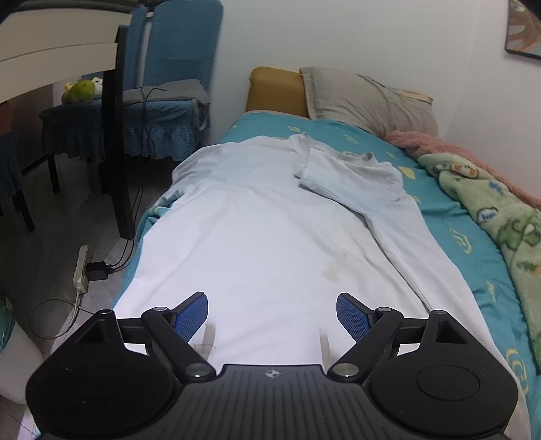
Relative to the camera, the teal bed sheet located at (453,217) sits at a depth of 52.8 centimetres.
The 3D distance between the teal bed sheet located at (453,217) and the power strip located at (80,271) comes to 103.6 centimetres.
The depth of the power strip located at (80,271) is 56.9 centimetres.
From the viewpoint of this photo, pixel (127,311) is 18.0 centimetres away.
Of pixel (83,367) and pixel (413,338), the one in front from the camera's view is pixel (83,367).
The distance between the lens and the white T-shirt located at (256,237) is 27.5 centimetres.
